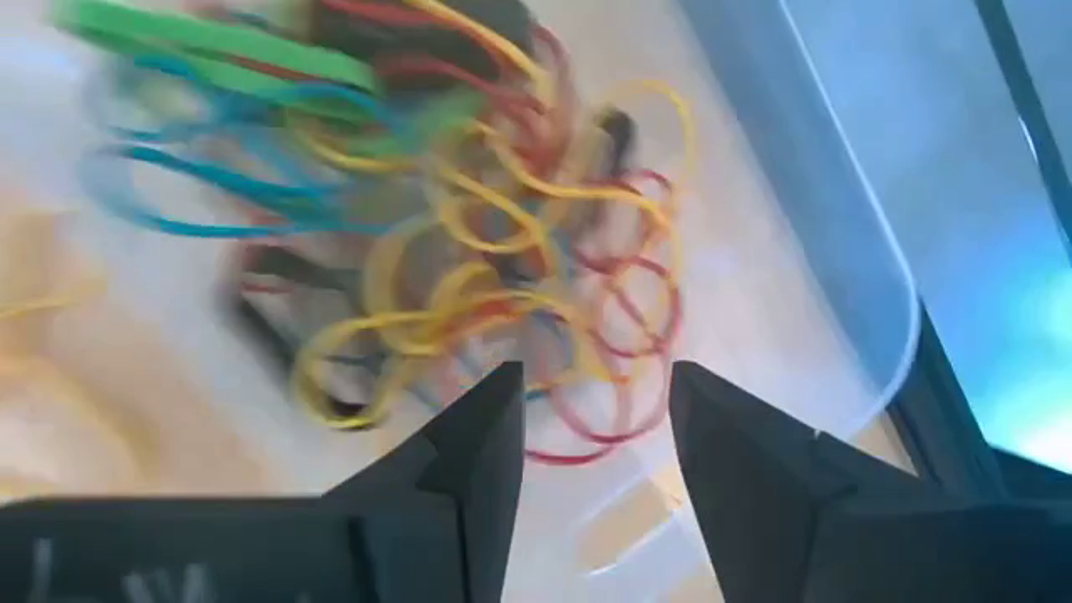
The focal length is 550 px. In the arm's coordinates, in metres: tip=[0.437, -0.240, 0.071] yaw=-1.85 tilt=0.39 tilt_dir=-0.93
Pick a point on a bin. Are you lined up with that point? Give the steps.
Bin: at (821, 220)
Going straight down, the gripper lands at: (512, 345)
Offset right in the picture ~ 0.124 m
Offset up in the picture ~ 0.046 m
Picture right, in the arm's axes = (cos(yaw), sin(yaw)) = (cos(-1.85), sin(-1.85)) = (-0.276, -0.961)
Picture up, in the arm's axes = (-sin(yaw), cos(yaw)) = (0.961, -0.276)
Move = offset right * picture right + offset up * picture up = 0.124 * (-0.276, -0.961) + 0.046 * (0.961, -0.276) = (0.010, -0.132) m
New position = tip + move = (0.437, -0.240) + (0.010, -0.132) = (0.447, -0.372) m
Length of the move = sqrt(0.010**2 + (-0.132)**2) = 0.132 m
Lined up (within 0.02 m)? 0.132 >= 0.02, so no
